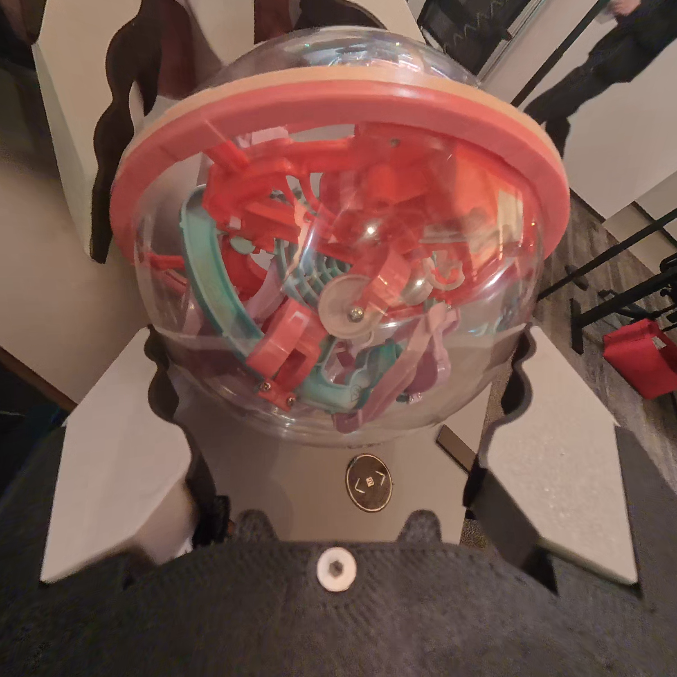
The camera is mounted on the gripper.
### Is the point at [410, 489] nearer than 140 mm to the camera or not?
No.

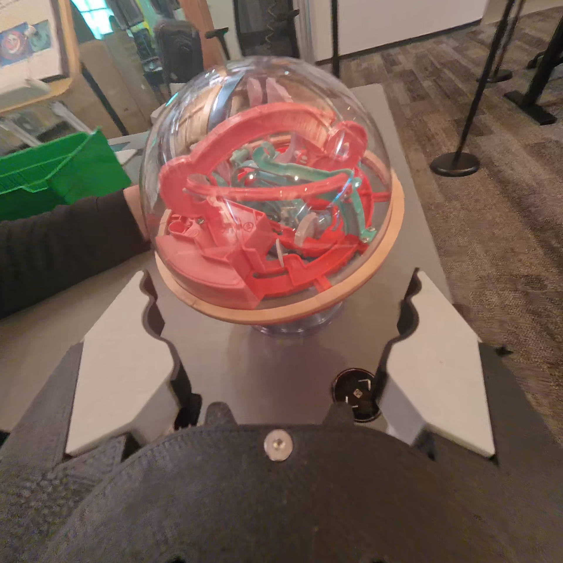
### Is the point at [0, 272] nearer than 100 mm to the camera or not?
No.

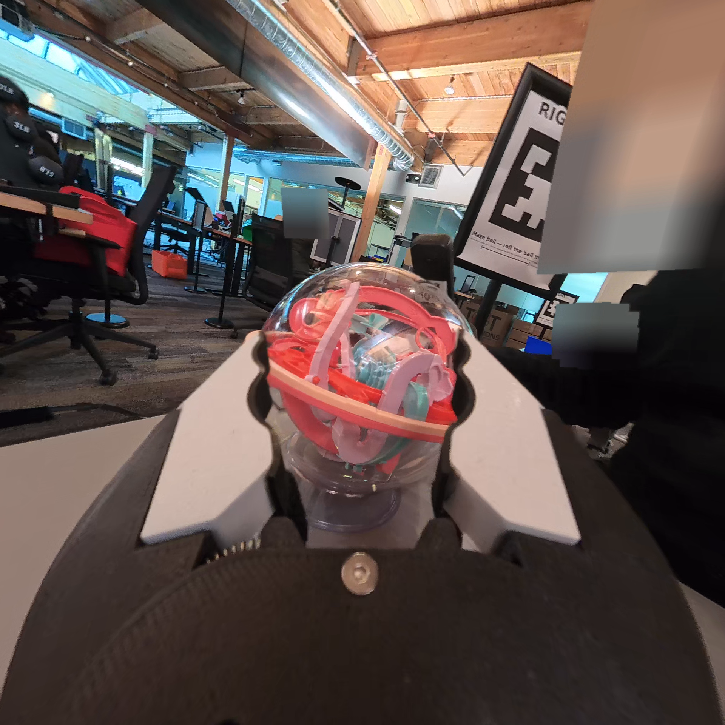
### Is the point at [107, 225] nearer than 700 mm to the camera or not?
No.

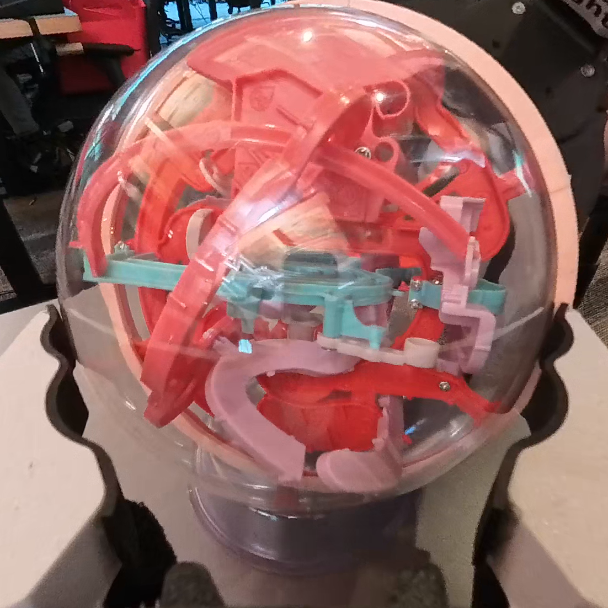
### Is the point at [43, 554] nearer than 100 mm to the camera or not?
Yes.

